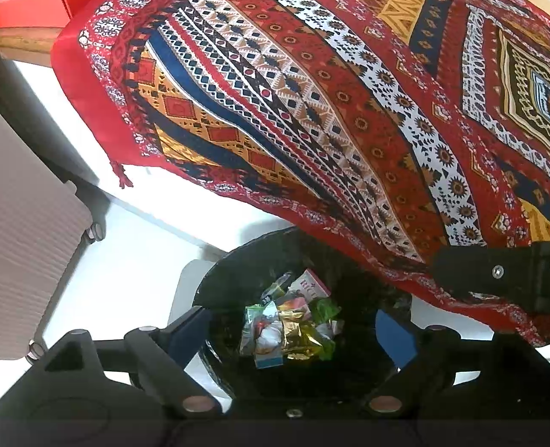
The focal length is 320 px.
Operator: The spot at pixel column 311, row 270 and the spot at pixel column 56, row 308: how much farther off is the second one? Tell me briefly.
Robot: 17.8 cm more distance.
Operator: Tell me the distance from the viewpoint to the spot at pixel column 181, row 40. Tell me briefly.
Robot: 21.5 cm.
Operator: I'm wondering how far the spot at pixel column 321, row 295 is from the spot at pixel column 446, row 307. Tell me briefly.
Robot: Just about 22.2 cm.
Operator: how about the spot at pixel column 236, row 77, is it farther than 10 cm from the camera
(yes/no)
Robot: Yes
